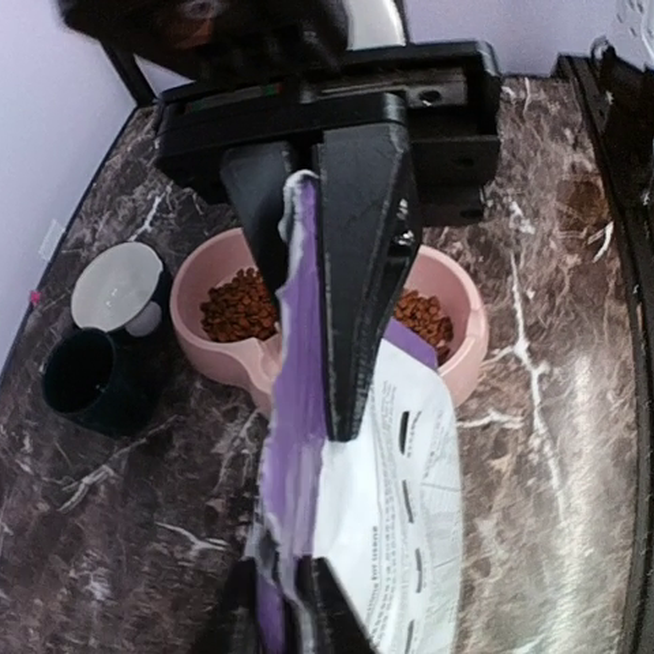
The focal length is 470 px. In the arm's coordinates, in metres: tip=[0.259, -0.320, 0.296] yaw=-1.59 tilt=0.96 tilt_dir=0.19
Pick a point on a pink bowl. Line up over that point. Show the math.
Pink bowl: at (247, 364)
Where the gripper would land: (282, 577)
Gap right in the picture ≈ -0.095 m
Gap up in the picture ≈ 0.167 m
Picture right, in the arm's axes = (cos(yaw), sin(yaw)) = (cos(-1.59), sin(-1.59)) = (-0.019, -1.000)
Picture up, in the arm's axes = (-sin(yaw), cos(yaw)) = (1.000, -0.019)
Move = gap right × picture right + gap up × picture up = -0.095 × (-0.019, -1.000) + 0.167 × (1.000, -0.019) = (0.169, 0.092) m
New position = tip + move = (0.259, -0.320) + (0.169, 0.092) = (0.428, -0.228) m
Length of the move = √(0.169² + 0.092²) = 0.192 m
Already lined up (within 0.02 m)? 0.192 ≥ 0.02, so no
